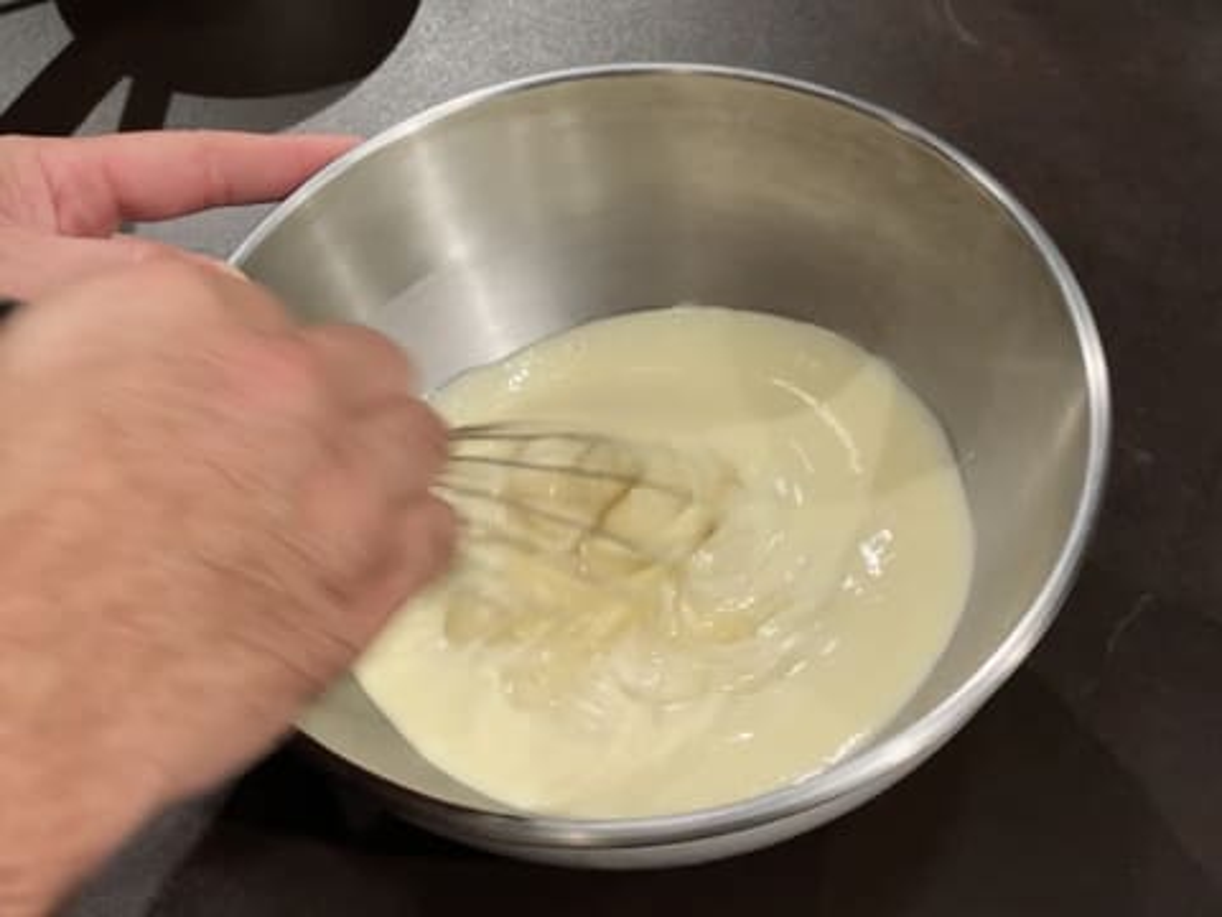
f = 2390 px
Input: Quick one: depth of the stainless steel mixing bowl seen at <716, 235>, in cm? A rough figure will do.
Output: It's about 68 centimeters away.
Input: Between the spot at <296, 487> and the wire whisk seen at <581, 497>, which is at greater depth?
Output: The wire whisk seen at <581, 497> is farther.
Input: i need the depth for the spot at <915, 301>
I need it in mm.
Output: It's about 655 millimeters away.
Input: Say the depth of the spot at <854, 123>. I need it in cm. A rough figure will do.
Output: Roughly 62 centimeters from the viewpoint.
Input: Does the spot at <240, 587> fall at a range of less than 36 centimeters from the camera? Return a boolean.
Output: False
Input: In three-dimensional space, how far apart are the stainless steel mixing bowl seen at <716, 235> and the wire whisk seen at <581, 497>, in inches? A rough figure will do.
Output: About 4 inches.
